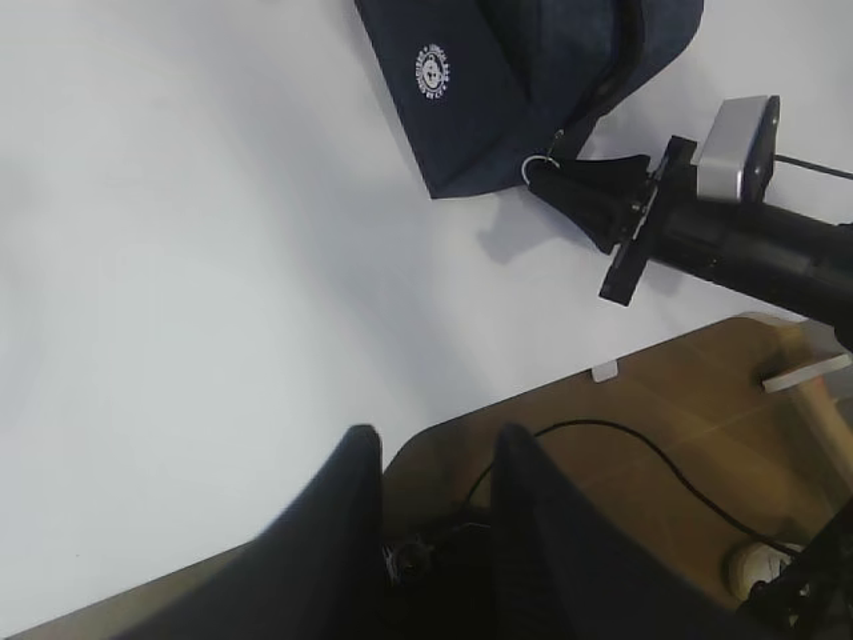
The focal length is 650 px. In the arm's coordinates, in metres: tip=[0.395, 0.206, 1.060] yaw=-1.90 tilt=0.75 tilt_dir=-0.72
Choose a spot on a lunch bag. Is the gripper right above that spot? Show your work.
Lunch bag: pixel (508, 82)
Where the gripper would land: (255, 497)
Offset right in the picture ≈ 0.113 m
Offset up in the picture ≈ 0.241 m
Picture right, in the arm's axes = (cos(yaw), sin(yaw)) = (cos(-1.90), sin(-1.90)) = (-0.323, -0.946)
Picture up, in the arm's axes = (-sin(yaw), cos(yaw)) = (0.946, -0.323)
Move = offset right × picture right + offset up × picture up = 0.113 × (-0.323, -0.946) + 0.241 × (0.946, -0.323) = (0.191, -0.185) m
Target = tip + move = (0.395, 0.206) + (0.191, -0.185) = (0.586, 0.021) m
Distance to move = √(0.191² + (-0.185)²) = 0.266 m
Lined up (within 0.02 m)? 0.266 ≥ 0.02, so no
